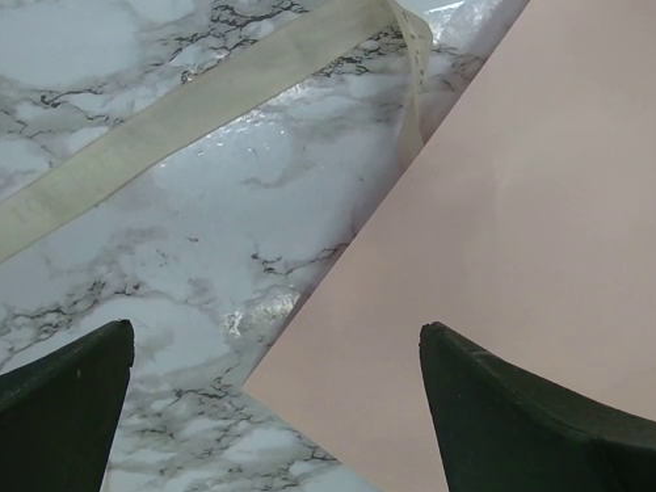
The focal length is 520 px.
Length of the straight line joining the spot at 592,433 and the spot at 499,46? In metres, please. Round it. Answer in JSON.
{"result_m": 0.21}
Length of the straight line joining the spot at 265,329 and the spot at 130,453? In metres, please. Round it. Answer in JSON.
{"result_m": 0.11}
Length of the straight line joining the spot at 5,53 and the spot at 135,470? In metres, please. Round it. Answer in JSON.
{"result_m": 0.24}
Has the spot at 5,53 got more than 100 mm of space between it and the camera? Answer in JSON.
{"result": true}
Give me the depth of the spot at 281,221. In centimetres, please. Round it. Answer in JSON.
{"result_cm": 26}
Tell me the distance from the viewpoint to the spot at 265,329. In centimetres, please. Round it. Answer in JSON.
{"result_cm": 28}
